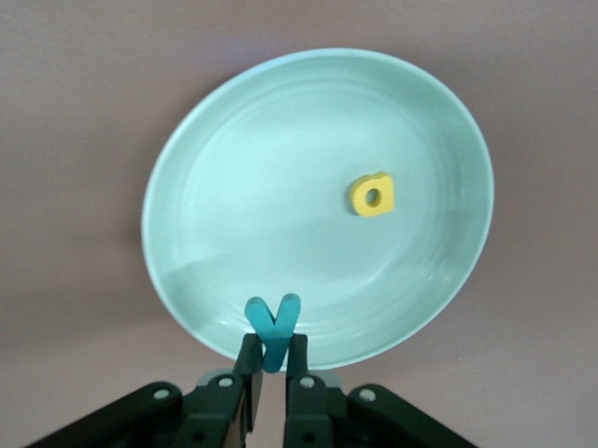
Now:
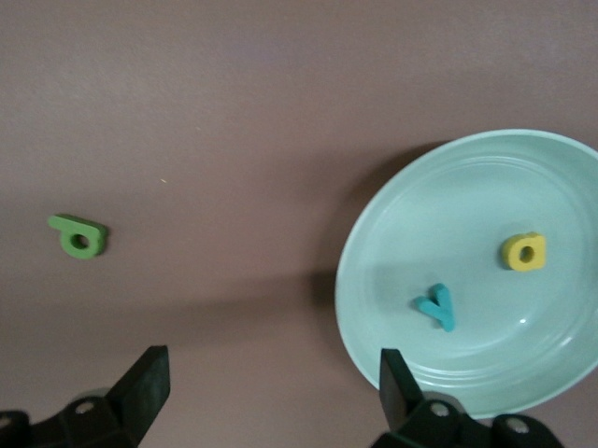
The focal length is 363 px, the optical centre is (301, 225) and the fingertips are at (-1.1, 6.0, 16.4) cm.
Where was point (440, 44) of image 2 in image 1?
out of view
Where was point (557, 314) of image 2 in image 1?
[411, 258]
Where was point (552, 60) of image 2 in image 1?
out of view
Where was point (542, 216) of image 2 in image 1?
[390, 153]
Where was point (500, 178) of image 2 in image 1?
[336, 111]
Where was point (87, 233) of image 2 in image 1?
out of view
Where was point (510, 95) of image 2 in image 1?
[341, 3]
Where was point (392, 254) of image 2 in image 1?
[220, 207]
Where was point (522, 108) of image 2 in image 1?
[358, 21]
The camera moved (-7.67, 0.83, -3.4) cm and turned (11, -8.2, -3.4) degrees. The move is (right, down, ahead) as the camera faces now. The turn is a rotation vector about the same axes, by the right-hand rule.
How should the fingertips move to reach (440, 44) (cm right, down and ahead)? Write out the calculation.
Same point in image 1: out of view, so can't triangulate
Depth ≈ 21.2 cm
Right of the camera ≈ 8.2 cm
Down from the camera ≈ -10.7 cm
From the fingertips = (right, down, depth) − fingertips = (8.2, -10.7, 21.2) − (-1.1, 6.0, 16.4) = (9.3, -16.7, 4.8) cm
Between the fingers? no
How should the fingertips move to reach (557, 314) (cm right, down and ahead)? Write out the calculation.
Same point in image 1: (411, 258)
Lens distortion: small
With the camera's turn undone = (411, 258) rotated by (-11, 8.2, 3.4) degrees = (472, 343)
Shift in x = 472 − 557 = -85 px
Pixels from centre = 472 − 301 = 171 px
Depth = (focal length × move right − pixels from centre × move ahead) / shift = (363 × (-7.67) − 171 × (-3.4)) / (-85) = (-2784.21 − (-581.4)) / (-85) = -2202.81 / (-85) = 25.9 cm
Right of the camera ≈ 18.5 cm
Down from the camera ≈ 6.4 cm
From the fingertips = (right, down, depth) − fingertips = (18.5, 6.4, 25.9) − (-1.1, 6.0, 16.4) = (19.6, 0.4, 9.5) cm
Between the fingers? no
